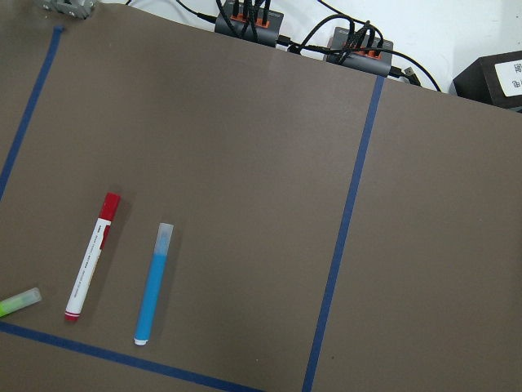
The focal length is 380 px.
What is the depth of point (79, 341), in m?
0.41
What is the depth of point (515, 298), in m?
0.44
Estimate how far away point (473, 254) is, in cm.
45.0
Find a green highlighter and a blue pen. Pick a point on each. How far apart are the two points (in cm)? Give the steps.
Green highlighter: at (29, 297), depth ≈ 41.1 cm
Blue pen: at (152, 286), depth ≈ 41.5 cm
Offset in the image plane ≈ 13.5 cm
Depth offset = 41.5 - 41.1 = 0.4 cm
Distance = √(offset in the image plane² + depth offset²) = √(13.5² + 0.4²) = 13.5 cm
